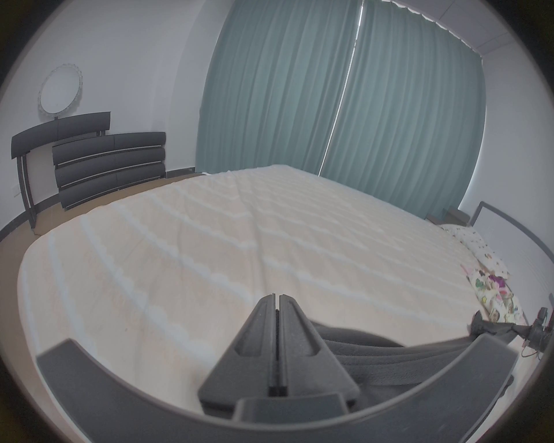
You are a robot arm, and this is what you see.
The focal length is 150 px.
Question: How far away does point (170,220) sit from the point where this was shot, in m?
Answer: About 0.24 m.

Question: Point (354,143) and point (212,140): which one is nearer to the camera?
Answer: point (354,143)

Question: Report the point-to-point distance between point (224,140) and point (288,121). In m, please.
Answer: My estimate is 0.79 m.

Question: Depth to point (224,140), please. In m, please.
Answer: Point (224,140) sits about 1.60 m away.

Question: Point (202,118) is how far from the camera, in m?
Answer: The camera is 1.54 m from point (202,118).

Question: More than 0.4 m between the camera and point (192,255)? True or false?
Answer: False.

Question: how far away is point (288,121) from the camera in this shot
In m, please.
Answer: The camera is 1.31 m from point (288,121).

